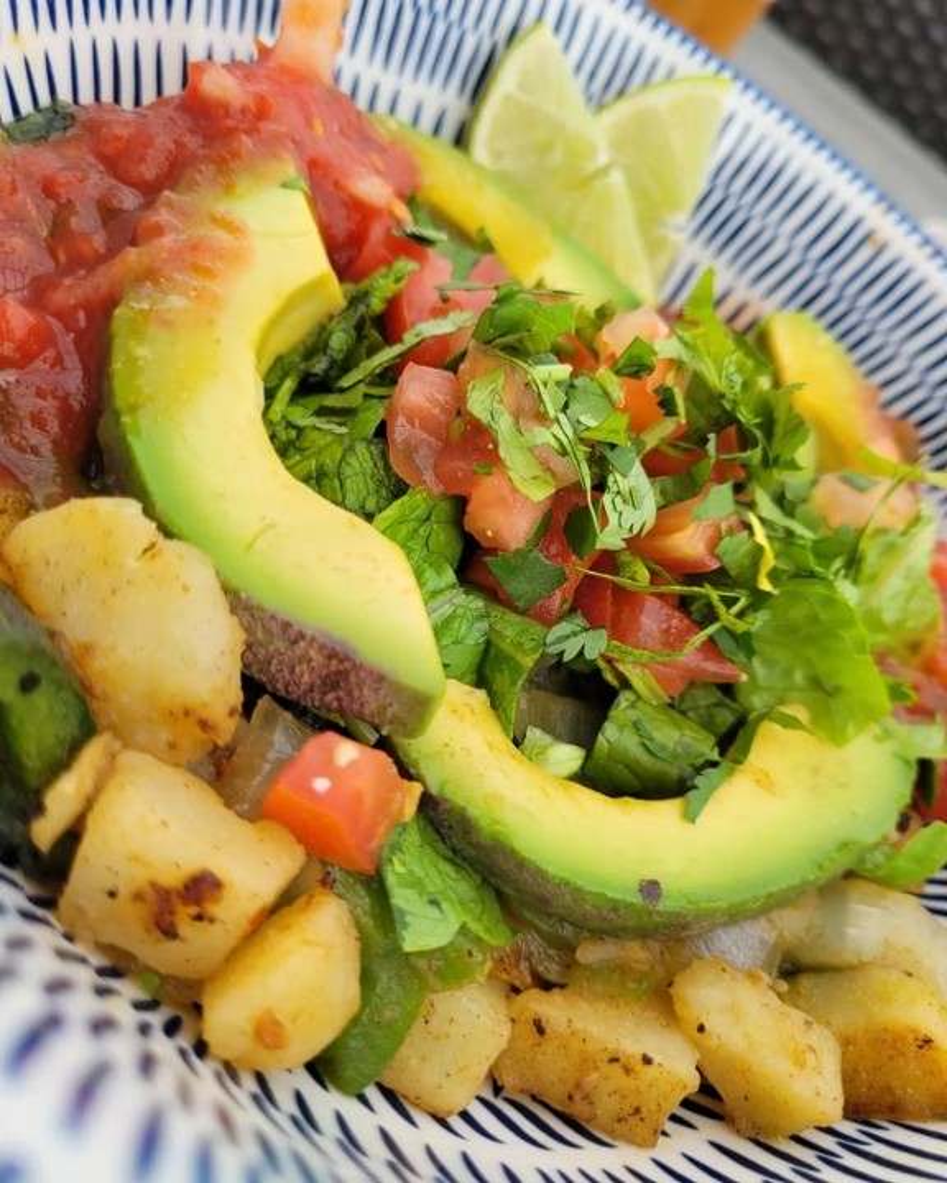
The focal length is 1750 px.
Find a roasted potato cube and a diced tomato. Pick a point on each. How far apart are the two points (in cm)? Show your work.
Roasted potato cube: at (171, 869), depth ≈ 20.6 cm
Diced tomato: at (651, 631), depth ≈ 25.2 cm
Offset across the image ≈ 6.7 cm
Depth offset = 25.2 − 20.6 = 4.6 cm
Total distance = √(offset across the image² + depth offset²) = √(6.7² + 4.6²) = 8.1 cm
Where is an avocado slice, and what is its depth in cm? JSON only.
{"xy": [229, 462], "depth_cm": 21.9}
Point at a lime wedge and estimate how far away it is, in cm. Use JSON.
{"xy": [559, 155], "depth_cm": 30.9}
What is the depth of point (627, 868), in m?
0.228
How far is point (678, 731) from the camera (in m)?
0.248
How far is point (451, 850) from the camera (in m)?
0.228
